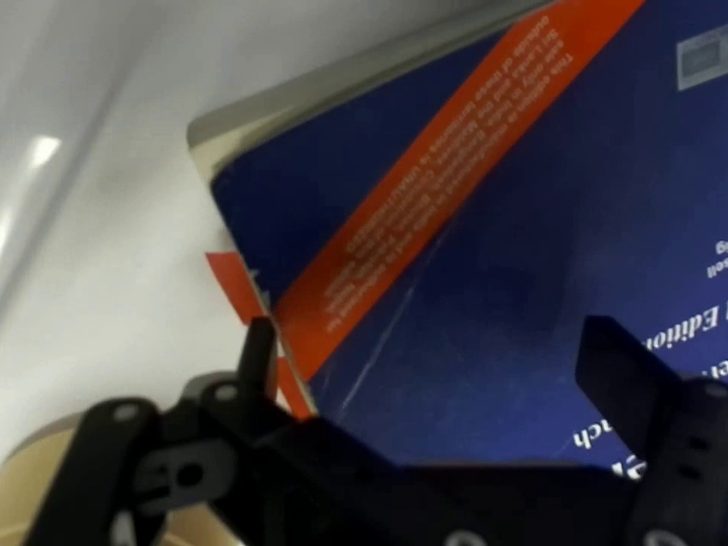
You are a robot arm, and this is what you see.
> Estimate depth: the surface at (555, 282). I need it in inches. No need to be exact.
7 inches
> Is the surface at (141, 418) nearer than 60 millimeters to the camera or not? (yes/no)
No
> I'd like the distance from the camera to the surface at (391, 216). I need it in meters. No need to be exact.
0.16 meters
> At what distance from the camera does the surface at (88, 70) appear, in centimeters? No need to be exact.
16 centimeters
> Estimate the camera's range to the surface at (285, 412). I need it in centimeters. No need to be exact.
11 centimeters
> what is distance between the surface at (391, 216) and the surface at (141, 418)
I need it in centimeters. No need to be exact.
9 centimeters
